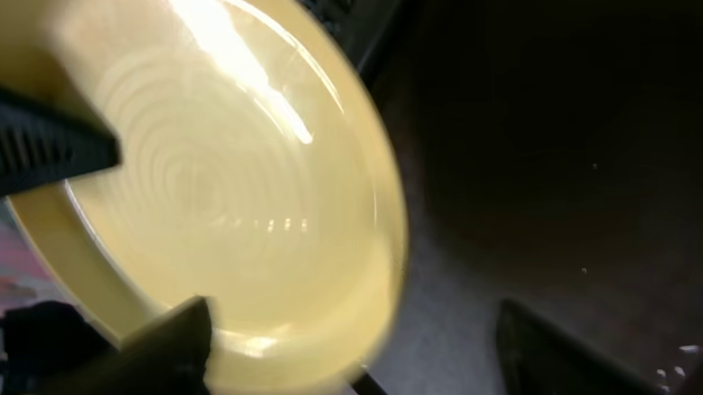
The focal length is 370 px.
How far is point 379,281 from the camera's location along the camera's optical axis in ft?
0.410

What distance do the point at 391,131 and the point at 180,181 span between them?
0.669ft

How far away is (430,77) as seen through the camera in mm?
317

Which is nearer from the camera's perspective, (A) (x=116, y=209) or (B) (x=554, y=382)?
(B) (x=554, y=382)

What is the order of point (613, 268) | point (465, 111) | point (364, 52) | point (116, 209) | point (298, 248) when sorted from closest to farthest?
point (298, 248) < point (116, 209) < point (613, 268) < point (465, 111) < point (364, 52)

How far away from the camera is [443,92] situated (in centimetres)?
30.8

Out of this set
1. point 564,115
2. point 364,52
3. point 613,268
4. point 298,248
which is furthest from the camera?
point 364,52

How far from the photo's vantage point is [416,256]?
29.9 cm

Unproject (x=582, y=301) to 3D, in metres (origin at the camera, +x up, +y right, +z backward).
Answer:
(-0.066, 0.146, -0.230)

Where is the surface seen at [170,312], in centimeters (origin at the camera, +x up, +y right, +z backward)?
(-6.0, -9.4, -18.8)

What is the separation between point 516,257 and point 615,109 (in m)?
0.116

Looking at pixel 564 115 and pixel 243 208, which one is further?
pixel 564 115

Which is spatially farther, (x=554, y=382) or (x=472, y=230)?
(x=472, y=230)

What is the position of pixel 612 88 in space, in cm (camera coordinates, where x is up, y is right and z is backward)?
(7.2, 17.2, -23.9)

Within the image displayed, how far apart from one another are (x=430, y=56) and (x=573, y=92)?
0.120 m

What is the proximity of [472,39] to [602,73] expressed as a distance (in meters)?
0.101

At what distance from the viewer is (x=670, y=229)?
211mm

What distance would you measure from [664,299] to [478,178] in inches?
5.14

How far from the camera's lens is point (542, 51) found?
0.267 meters

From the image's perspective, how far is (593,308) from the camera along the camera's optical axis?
0.742 feet

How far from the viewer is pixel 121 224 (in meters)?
0.190

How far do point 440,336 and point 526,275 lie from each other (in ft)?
0.258

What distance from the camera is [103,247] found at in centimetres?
19.6
